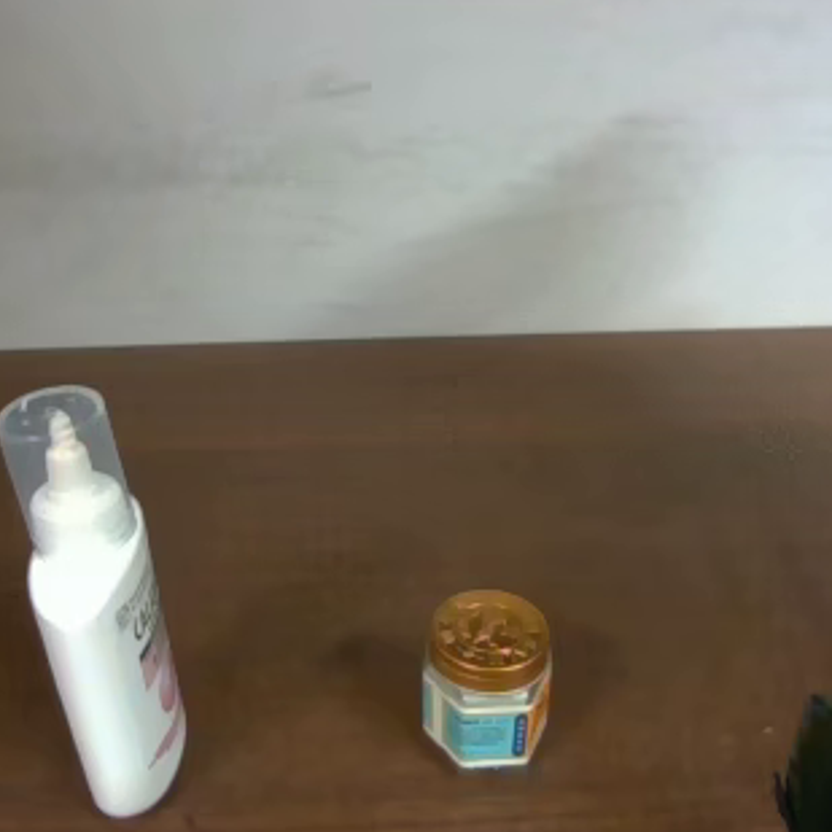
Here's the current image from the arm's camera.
If the bottle @ (92, 580) were stacked directly on top of the jar, which way would the bottle @ (92, 580) have to shift sideways in the image: right or left?
Answer: right
From the camera's spot, on which side of the jar should I tell someone to look for the bottle @ (92, 580), right or left?
Answer: left
